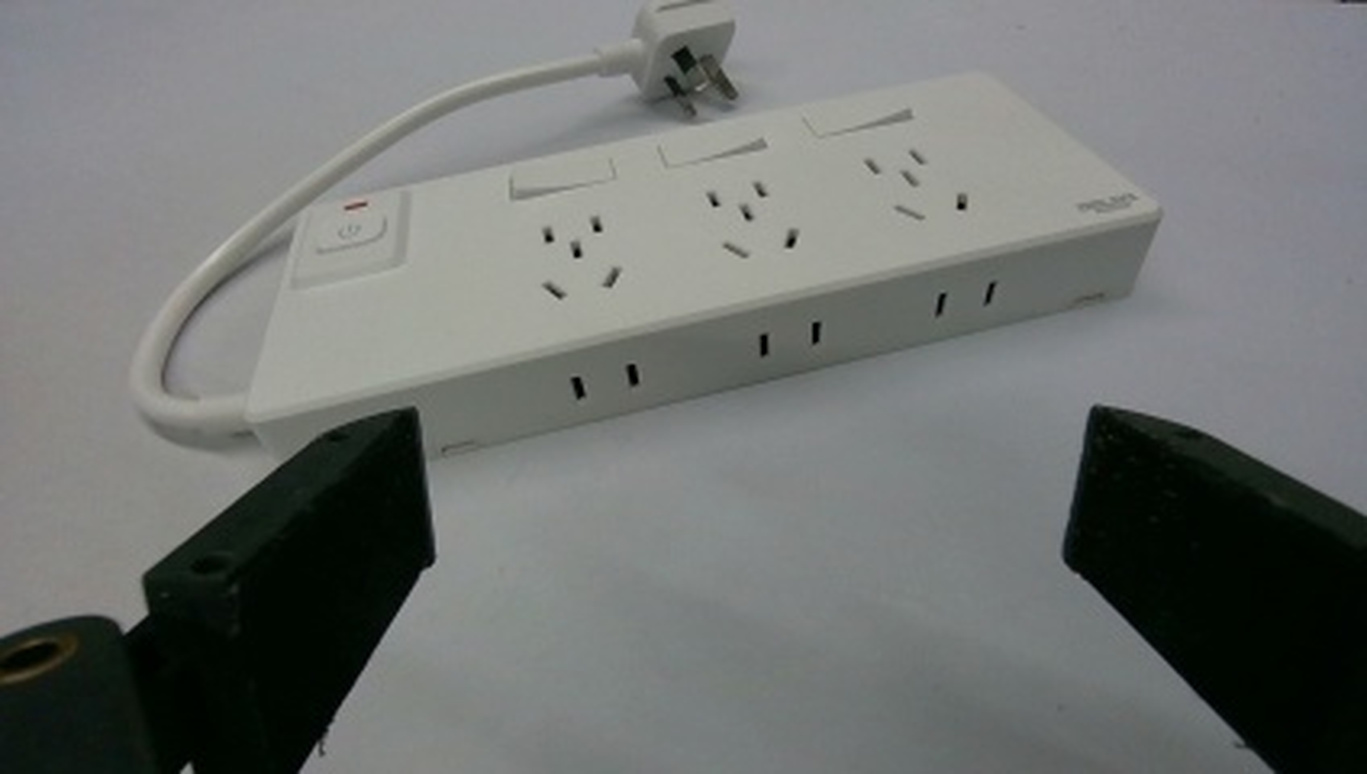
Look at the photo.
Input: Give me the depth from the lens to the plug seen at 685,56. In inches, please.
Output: 10.1 inches
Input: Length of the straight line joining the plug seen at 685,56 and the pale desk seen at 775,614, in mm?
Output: 207 millimeters
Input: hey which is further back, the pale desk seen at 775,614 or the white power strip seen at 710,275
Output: the white power strip
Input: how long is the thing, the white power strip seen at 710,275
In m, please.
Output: 0.212 meters
